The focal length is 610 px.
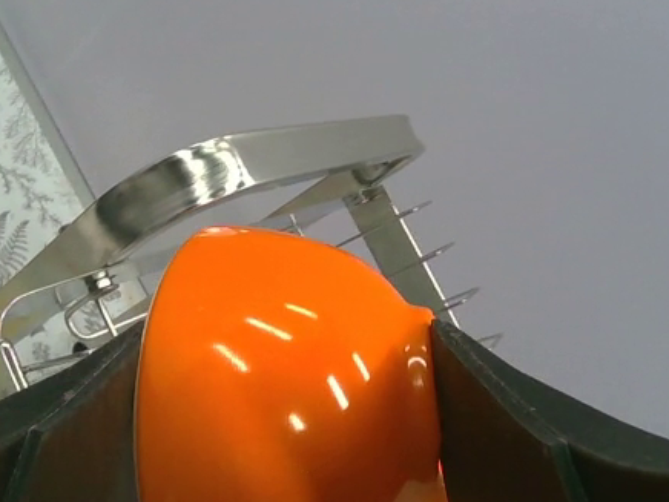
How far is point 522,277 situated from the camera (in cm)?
46.8

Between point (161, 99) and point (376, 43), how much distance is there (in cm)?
23.6

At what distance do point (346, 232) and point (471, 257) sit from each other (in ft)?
0.358

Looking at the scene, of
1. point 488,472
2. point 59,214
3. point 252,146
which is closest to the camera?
point 488,472

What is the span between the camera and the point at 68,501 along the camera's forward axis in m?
0.085

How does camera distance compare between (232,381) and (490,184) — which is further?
(490,184)

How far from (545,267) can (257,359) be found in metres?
0.377

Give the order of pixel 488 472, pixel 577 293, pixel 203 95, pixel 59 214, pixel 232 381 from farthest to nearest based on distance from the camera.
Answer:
pixel 59 214
pixel 203 95
pixel 577 293
pixel 232 381
pixel 488 472

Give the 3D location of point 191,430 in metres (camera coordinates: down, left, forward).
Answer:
(0.036, 0.029, 0.118)

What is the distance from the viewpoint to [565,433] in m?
0.081

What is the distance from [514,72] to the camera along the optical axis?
0.433m

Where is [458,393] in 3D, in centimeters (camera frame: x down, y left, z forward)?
(2.8, -2.4, 11.8)

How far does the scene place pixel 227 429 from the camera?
4.68 inches

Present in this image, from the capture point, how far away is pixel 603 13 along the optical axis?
1.307 feet

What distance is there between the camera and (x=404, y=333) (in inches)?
5.49

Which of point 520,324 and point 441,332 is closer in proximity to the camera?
point 441,332

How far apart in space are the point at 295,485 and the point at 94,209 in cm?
11.0

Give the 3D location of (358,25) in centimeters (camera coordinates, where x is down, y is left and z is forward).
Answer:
(-17.8, -1.8, 47.7)

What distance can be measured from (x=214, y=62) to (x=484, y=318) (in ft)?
1.084

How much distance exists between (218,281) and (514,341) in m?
0.393

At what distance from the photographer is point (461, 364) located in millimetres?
117

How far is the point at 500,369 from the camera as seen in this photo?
0.110 meters

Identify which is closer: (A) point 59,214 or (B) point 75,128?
(A) point 59,214
